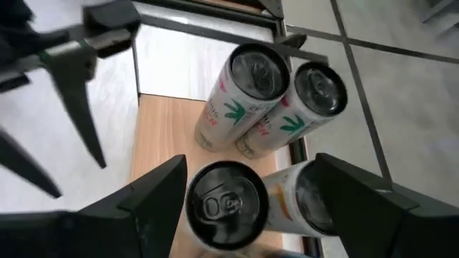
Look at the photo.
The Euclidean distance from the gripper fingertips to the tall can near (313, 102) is 0.11 meters.
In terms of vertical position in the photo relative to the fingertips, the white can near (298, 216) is further down.
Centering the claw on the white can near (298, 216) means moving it 0.04 meters right and 0.06 meters down.
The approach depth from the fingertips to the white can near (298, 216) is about 0.03 meters.
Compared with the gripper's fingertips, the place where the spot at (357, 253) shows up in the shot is lower.
